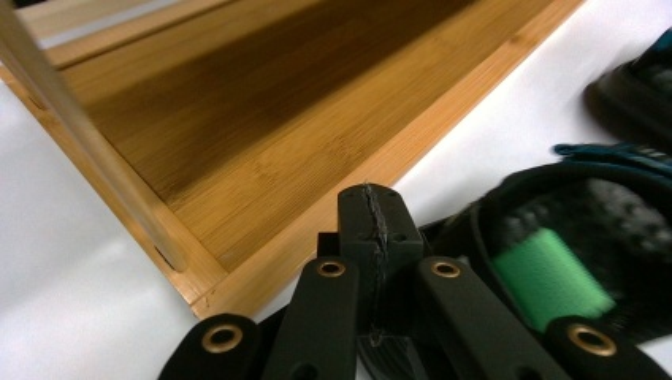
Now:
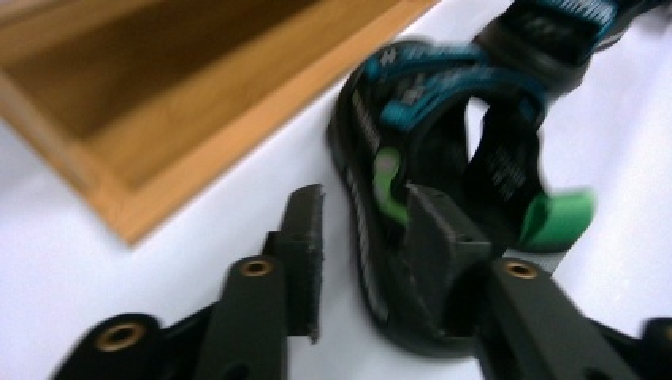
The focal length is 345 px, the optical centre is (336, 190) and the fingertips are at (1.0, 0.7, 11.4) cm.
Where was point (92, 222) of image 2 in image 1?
[179, 311]
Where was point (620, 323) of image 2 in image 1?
out of view
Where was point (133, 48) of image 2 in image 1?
[218, 91]
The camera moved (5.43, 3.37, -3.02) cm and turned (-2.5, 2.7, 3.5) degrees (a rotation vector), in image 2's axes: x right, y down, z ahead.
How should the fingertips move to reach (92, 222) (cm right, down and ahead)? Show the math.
Match in image 1: (179, 311)
Lens distortion: small
Without the rotation = (179, 311) rotated by (2.5, -2.7, -3.5) degrees = (169, 307)
Shift in y = 307 - 222 = 85 px
Pixels from centre = 307 - 190 = 117 px
Depth = (focal length * move down - pixels from centre * move ahead) / shift = (345 * 3.37 - 117 * (-3.02)) / 85 = (1162.65 - (-353.34)) / 85 = 1515.99 / 85 = 17.8 cm
Right of the camera = (x - centre x) * depth / focal length = (92 - 336) * 17.8 / 345 = -12.6 cm
Down from the camera = (y - centre y) * depth / focal length = (222 - 190) * 17.8 / 345 = 1.7 cm
From the fingertips = (right, down, depth) - fingertips = (-12.6, 1.7, 17.8) - (1.0, 0.7, 11.4) = (-13.6, 1.0, 6.4) cm
Between the fingers? no
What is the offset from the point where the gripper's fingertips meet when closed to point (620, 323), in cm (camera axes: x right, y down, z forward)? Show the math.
Match in image 1: out of view, so can't triangulate
Depth ≈ 18.1 cm
Right of the camera ≈ 15.1 cm
Down from the camera ≈ 7.1 cm
From the fingertips = (right, down, depth) - fingertips = (15.1, 7.1, 18.1) - (1.0, 0.7, 11.4) = (14.1, 6.4, 6.7) cm
Between the fingers? no
